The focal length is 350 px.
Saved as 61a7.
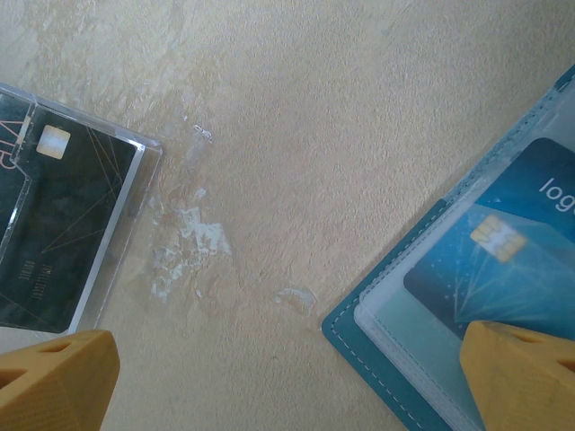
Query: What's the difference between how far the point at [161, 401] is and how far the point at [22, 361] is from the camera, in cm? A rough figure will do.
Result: 7 centimeters.
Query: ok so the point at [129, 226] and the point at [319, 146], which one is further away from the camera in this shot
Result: The point at [129, 226].
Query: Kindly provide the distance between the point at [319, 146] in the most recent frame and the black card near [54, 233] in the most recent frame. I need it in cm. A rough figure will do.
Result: 11 centimeters.
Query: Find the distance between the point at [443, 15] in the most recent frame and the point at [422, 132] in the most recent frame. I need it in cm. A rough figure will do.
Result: 4 centimeters.
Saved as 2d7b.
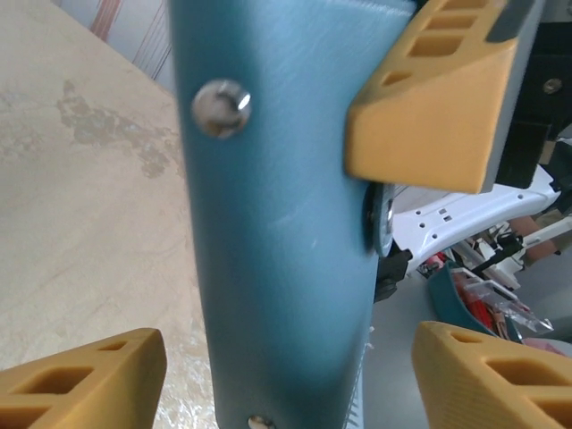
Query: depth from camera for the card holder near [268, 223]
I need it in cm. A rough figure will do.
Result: 6 centimeters.
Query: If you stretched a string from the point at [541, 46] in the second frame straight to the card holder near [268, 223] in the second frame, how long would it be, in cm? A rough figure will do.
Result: 11 centimeters.
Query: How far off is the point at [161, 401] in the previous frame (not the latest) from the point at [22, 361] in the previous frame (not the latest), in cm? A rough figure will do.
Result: 8 centimeters.
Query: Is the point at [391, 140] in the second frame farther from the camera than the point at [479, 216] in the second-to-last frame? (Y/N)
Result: N.
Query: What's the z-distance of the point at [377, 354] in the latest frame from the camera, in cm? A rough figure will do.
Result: 52 centimeters.
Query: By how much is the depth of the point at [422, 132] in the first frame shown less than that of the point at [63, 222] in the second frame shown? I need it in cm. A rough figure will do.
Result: 21 centimeters.
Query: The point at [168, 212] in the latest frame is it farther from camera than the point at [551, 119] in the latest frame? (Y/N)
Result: Y.
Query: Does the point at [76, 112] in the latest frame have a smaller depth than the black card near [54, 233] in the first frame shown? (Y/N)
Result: N.
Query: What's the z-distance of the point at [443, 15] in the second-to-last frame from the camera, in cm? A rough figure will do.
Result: 12 centimeters.
